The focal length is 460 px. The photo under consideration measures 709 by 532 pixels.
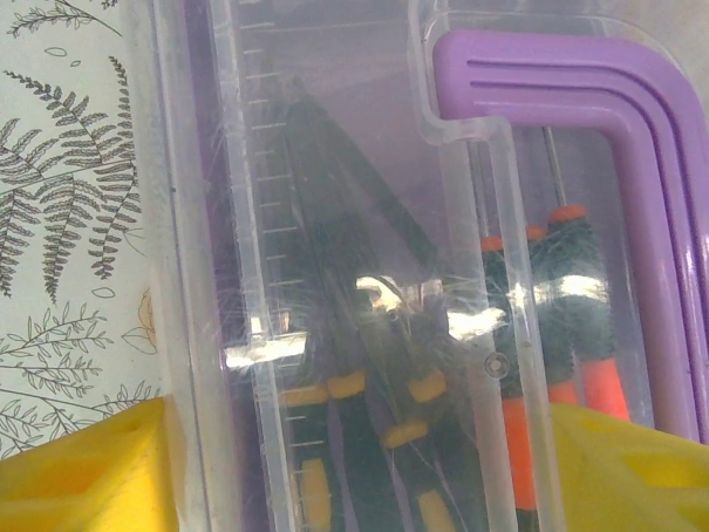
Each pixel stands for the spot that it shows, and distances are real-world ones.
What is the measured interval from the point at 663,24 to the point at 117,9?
8.99 inches

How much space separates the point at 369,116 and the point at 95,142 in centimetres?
13.7

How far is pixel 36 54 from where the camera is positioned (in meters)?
0.201

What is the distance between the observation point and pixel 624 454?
6.9cm

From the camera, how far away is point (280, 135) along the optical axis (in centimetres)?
13.2

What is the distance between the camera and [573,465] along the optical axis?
8.1 cm

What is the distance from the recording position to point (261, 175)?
5.01 inches

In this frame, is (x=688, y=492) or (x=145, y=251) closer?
(x=688, y=492)

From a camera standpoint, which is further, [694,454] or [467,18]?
[467,18]

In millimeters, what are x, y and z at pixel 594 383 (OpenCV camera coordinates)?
(54, 27, 103)

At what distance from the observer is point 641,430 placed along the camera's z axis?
0.251ft

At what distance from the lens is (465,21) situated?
15.9 centimetres

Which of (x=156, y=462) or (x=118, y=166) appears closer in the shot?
(x=156, y=462)

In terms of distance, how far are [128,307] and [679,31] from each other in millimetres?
248

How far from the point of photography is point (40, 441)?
0.636 feet

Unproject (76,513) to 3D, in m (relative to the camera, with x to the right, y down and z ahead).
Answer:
(-0.037, 0.033, 0.060)

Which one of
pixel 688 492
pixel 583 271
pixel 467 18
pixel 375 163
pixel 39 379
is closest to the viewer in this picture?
pixel 688 492

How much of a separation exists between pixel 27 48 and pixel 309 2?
0.465ft

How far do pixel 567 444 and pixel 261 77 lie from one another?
0.410 ft

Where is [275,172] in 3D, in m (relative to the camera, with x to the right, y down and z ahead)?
(-0.022, -0.026, 0.128)

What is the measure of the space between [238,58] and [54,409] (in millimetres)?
166

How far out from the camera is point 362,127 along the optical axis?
0.137m

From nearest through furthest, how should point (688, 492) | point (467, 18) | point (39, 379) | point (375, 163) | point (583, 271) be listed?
point (688, 492)
point (583, 271)
point (375, 163)
point (467, 18)
point (39, 379)
